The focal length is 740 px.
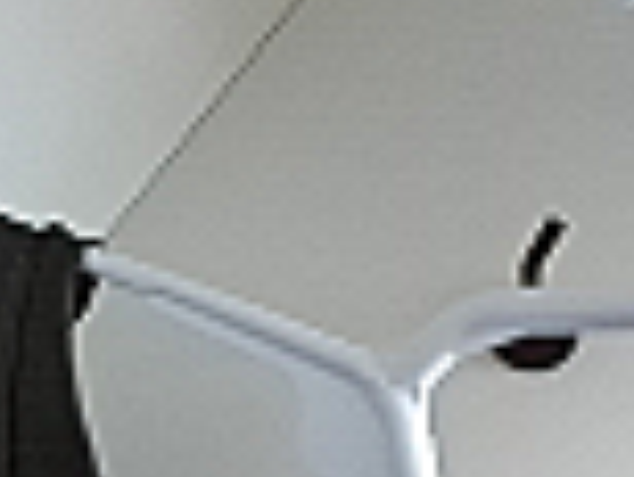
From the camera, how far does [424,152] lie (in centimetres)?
41.8

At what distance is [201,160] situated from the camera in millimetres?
451

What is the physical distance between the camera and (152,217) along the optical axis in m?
0.446

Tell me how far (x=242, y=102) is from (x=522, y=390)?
0.235 m

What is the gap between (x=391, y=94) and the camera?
43.6cm

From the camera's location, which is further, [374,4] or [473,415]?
[374,4]

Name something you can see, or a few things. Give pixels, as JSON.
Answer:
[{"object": "hanger", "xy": [399, 415]}]

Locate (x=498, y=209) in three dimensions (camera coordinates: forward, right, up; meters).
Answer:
(0.395, 0.093, 0.015)

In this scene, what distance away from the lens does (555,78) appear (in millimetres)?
415

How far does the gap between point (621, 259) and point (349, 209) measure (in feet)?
0.457

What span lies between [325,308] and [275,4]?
20.2 cm

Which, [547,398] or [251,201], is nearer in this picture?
[547,398]

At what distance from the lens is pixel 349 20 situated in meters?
0.461

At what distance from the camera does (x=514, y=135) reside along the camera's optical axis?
0.408m

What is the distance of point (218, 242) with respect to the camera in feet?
1.404

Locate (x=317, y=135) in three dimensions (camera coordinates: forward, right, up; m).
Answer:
(0.438, -0.001, 0.060)

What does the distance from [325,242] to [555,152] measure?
0.129 metres
